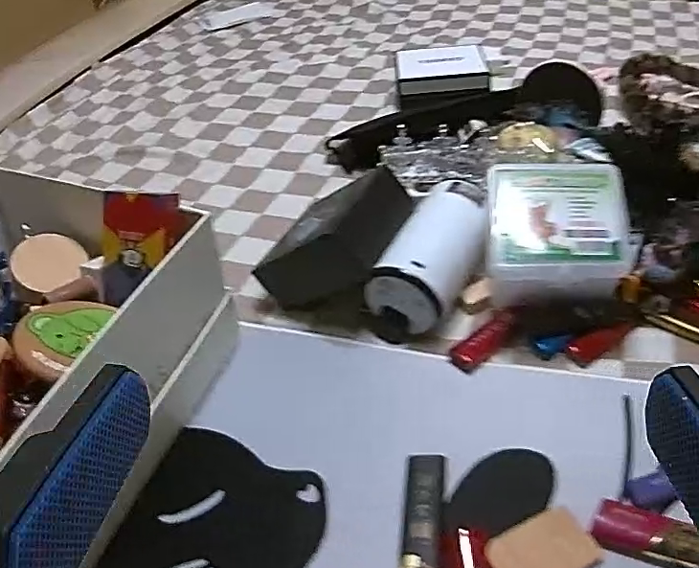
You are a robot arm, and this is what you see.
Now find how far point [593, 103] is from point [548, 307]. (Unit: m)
Roughly 0.267 m in a straight line.
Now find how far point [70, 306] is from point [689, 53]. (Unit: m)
Roughly 0.878 m in a straight line.
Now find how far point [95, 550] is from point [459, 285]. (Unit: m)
Roughly 0.314 m in a straight line.
